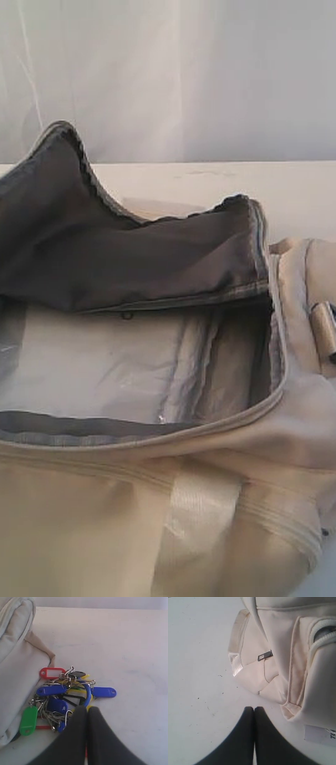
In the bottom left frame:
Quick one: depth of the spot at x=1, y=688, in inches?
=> approx. 10.7in
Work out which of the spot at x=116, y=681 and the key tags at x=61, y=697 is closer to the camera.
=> the key tags at x=61, y=697
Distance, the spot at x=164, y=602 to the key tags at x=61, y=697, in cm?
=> approx. 55.8cm
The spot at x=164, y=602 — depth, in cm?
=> approx. 69.3cm
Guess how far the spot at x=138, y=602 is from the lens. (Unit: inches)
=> approx. 27.4in
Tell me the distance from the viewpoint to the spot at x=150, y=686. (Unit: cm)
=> approx. 38.7cm
